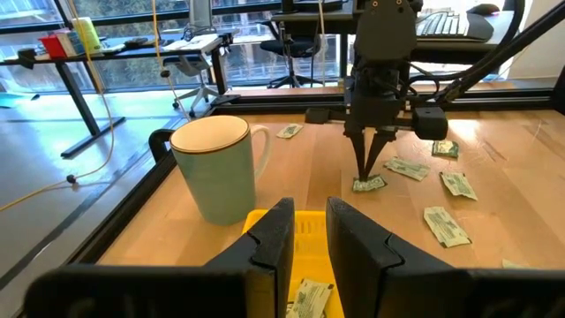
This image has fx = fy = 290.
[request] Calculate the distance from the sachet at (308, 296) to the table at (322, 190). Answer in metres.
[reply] Around 0.18 m.
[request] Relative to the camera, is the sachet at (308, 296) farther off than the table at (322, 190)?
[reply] No.
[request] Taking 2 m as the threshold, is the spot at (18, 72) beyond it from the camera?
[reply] Yes.
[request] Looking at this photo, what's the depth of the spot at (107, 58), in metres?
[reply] Around 1.67 m.
